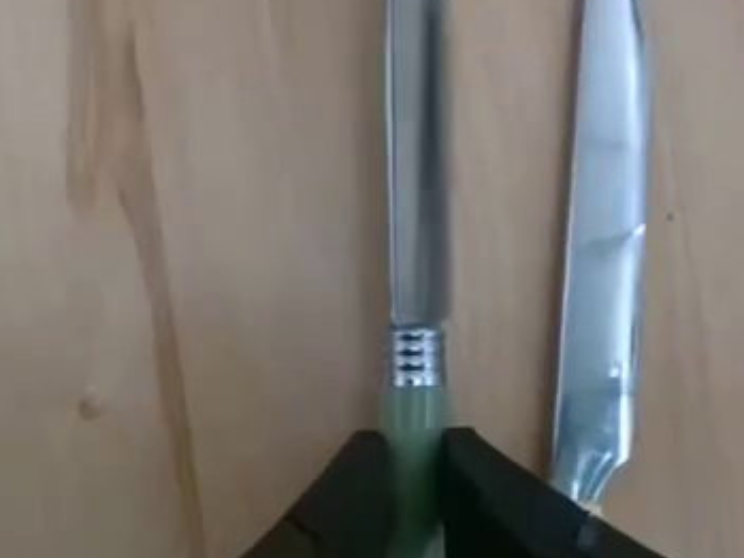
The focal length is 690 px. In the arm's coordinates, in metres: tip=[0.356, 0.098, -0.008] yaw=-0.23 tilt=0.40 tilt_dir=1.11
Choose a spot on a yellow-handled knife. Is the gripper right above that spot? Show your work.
Yellow-handled knife: at (602, 250)
Spot straight below the gripper: (402, 451)
Error right in the image ~ 0.031 m
Error up in the image ~ 0.033 m
Image right, in the arm's axes = (cos(yaw), sin(yaw)) = (cos(-0.23), sin(-0.23)) = (0.974, -0.228)
Image up, in the arm's axes = (-sin(yaw), cos(yaw)) = (0.228, 0.974)
Move = error right * image right + error up * image up = 0.031 * (0.974, -0.228) + 0.033 * (0.228, 0.974) = (0.038, 0.025) m
Goal = tip + move = (0.356, 0.098) + (0.038, 0.025) = (0.394, 0.123) m
Distance to move = sqrt(0.038**2 + 0.025**2) = 0.045 m
Lined up (within 0.02 m)? 0.045 >= 0.02, so no
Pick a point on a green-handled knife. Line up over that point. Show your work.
Green-handled knife: at (412, 271)
Spot straight below the gripper: (402, 451)
Error right in the image ~ -0.001 m
Error up in the image ~ 0.029 m
Image right, in the arm's axes = (cos(yaw), sin(yaw)) = (cos(-0.23), sin(-0.23)) = (0.974, -0.228)
Image up, in the arm's axes = (-sin(yaw), cos(yaw)) = (0.228, 0.974)
Move = error right * image right + error up * image up = -0.001 * (0.974, -0.228) + 0.029 * (0.228, 0.974) = (0.006, 0.028) m
Goal = tip + move = (0.356, 0.098) + (0.006, 0.028) = (0.362, 0.126) m
Distance to move = sqrt(0.006**2 + 0.028**2) = 0.029 m
Lined up already (within 0.02 m)? 0.029 >= 0.02, so no
